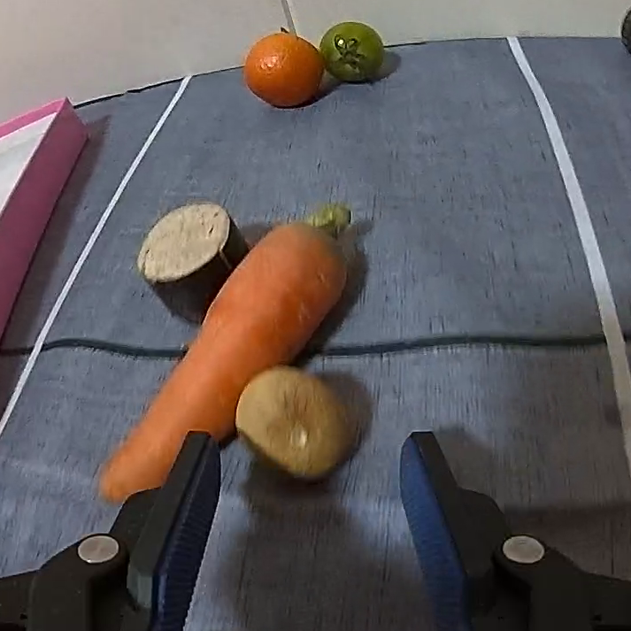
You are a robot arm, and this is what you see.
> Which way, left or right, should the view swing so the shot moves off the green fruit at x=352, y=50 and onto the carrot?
left
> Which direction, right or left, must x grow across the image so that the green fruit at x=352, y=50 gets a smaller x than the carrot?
left
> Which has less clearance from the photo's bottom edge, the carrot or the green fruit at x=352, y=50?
the carrot
